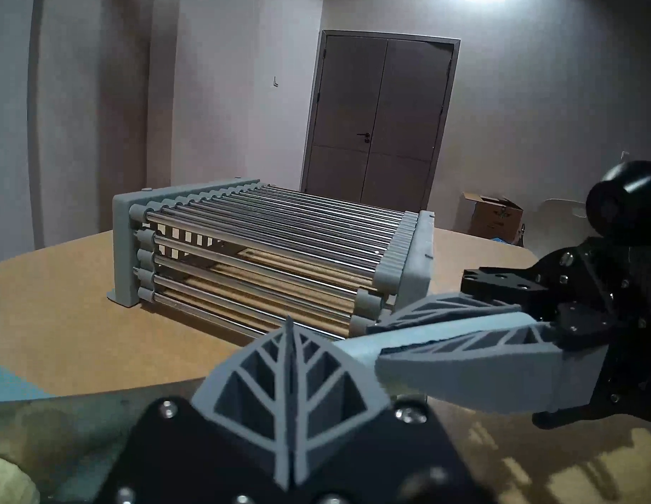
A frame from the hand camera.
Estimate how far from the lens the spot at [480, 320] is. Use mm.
139 millimeters
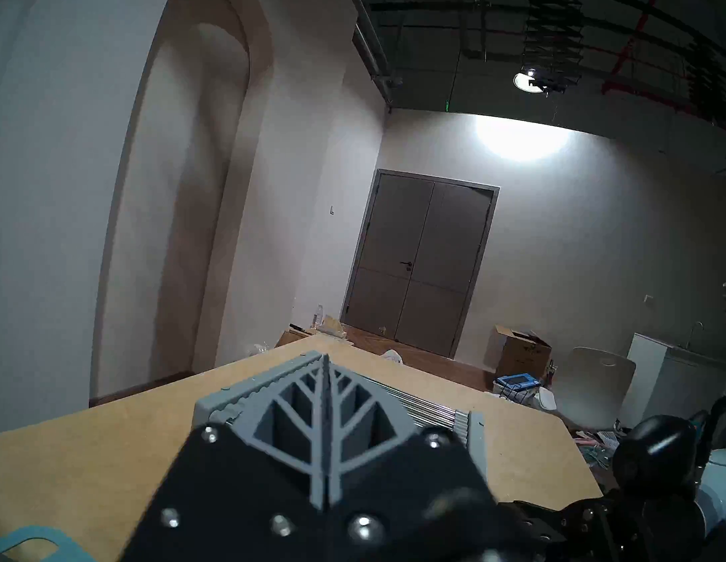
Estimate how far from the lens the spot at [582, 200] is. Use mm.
3591 millimeters
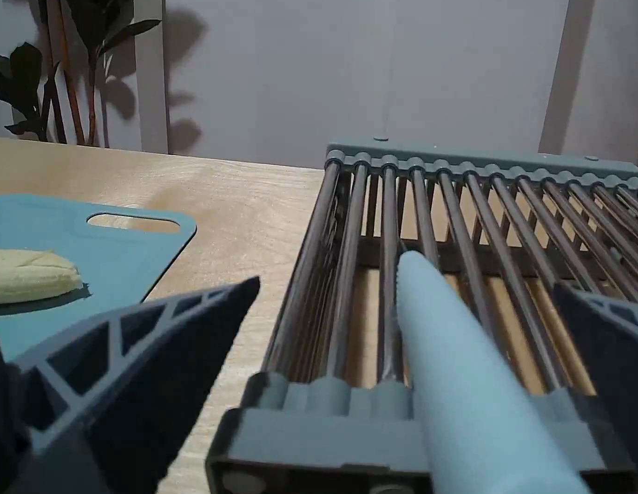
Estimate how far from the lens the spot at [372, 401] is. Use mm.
123 millimeters
